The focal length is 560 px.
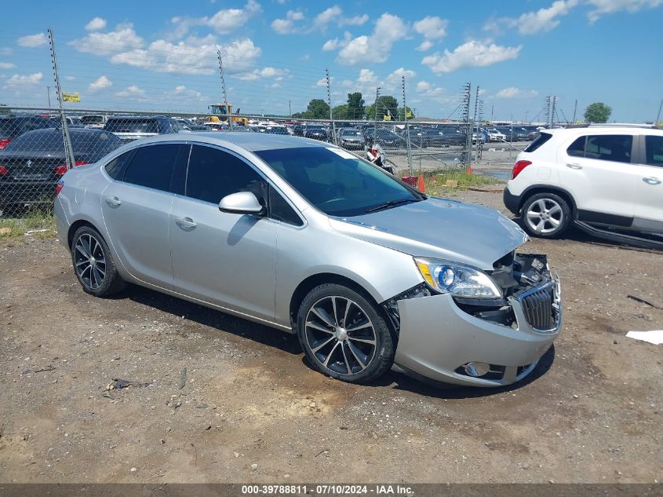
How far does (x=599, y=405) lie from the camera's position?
3660 mm

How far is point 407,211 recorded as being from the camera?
14.2 feet

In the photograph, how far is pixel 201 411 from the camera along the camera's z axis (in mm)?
3564

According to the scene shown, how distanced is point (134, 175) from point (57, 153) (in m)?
5.27

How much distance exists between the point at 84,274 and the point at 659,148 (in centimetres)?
745

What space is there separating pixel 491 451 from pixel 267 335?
7.28 feet

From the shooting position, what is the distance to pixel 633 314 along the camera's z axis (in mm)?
5352

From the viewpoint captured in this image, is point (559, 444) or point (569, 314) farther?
point (569, 314)

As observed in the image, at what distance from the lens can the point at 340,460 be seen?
3.06m

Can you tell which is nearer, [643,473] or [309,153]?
[643,473]

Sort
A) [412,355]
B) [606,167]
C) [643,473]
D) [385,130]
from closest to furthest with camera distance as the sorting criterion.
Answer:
[643,473] → [412,355] → [606,167] → [385,130]

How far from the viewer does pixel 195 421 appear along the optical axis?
3.46 meters

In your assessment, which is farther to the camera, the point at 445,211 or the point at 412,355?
the point at 445,211

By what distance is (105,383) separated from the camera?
3.95 m

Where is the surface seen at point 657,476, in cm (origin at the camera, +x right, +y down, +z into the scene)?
(169, 119, 292)

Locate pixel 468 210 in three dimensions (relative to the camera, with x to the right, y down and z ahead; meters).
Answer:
(1.13, -0.31, 4.62)

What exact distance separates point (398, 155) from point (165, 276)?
38.8 feet

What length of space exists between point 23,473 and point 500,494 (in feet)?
8.15

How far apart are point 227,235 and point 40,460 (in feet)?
6.29

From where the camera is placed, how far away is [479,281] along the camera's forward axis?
354 centimetres

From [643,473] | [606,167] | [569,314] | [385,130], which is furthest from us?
[385,130]

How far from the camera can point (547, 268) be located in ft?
14.3

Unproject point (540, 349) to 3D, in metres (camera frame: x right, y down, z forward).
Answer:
(1.37, 0.67, 3.70)
